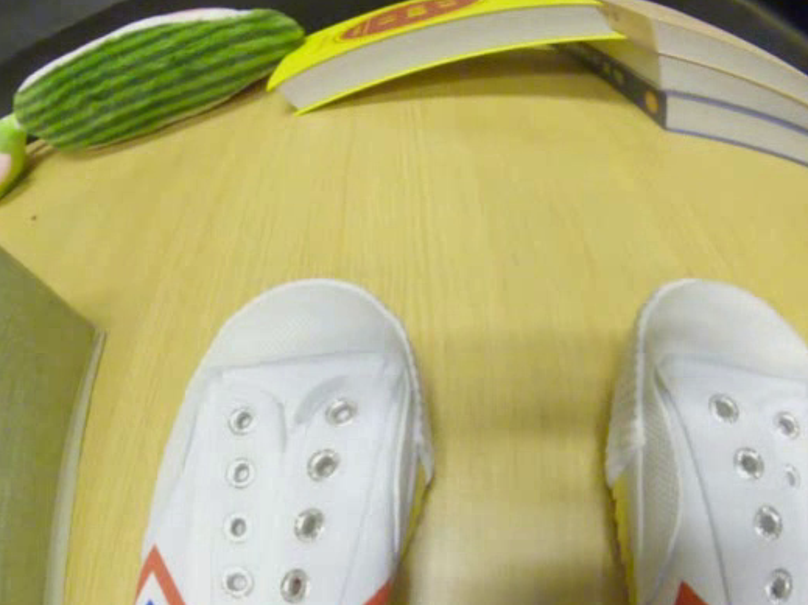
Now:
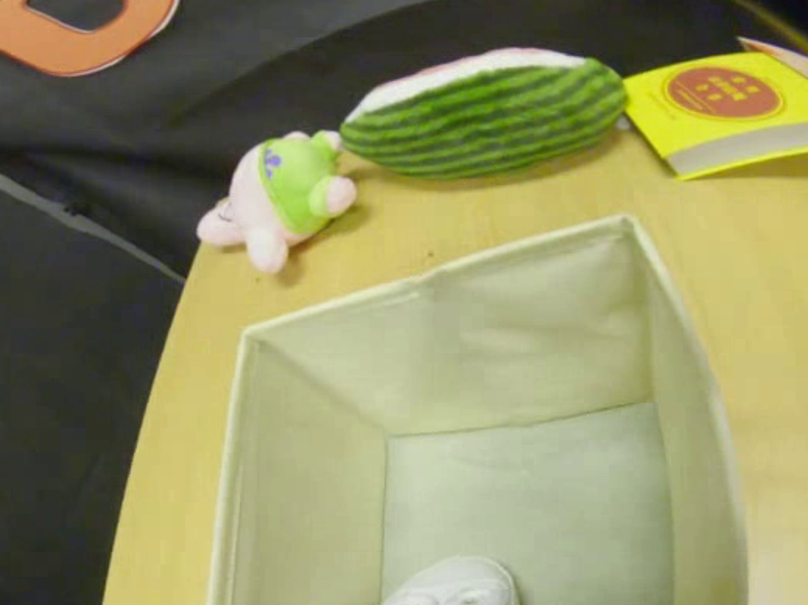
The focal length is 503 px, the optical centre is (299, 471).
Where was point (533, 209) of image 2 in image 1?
[130, 164]
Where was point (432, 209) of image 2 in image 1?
[64, 175]
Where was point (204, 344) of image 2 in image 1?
out of view
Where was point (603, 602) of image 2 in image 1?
hidden
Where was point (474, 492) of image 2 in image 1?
out of view
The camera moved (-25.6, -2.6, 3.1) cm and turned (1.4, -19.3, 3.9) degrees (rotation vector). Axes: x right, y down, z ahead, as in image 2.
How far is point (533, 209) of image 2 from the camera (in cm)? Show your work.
In image 1: (130, 164)
Lens distortion: too large to triangulate
Depth by eye ~ 35.2 cm
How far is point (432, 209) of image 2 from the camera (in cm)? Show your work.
In image 1: (64, 175)
Lens distortion: too large to triangulate
Depth by eye ~ 42.5 cm
